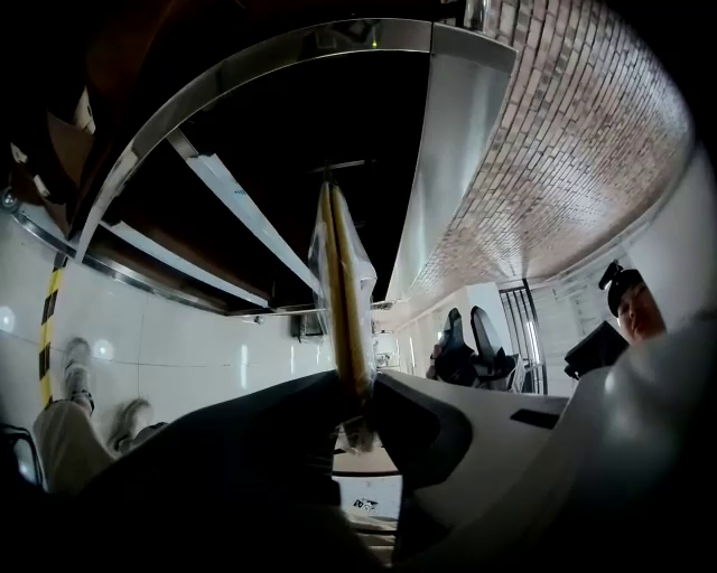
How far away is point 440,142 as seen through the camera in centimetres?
12.3

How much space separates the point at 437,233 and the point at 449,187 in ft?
0.321

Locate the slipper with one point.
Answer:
(342, 279)

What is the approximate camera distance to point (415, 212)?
8.46 inches

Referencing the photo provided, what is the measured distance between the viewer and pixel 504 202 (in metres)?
0.743

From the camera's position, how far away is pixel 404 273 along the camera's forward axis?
410 mm

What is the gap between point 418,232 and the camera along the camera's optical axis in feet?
0.849

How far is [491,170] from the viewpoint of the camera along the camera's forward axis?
0.578 metres

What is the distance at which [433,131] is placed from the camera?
0.115 metres

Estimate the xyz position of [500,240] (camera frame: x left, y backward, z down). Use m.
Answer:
(-1.170, -1.097, -0.335)

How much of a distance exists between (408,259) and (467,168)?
0.212m

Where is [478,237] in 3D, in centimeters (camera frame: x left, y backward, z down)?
(-92.7, -108.1, -32.8)

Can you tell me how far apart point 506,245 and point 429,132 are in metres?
1.637

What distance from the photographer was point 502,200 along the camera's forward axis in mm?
739
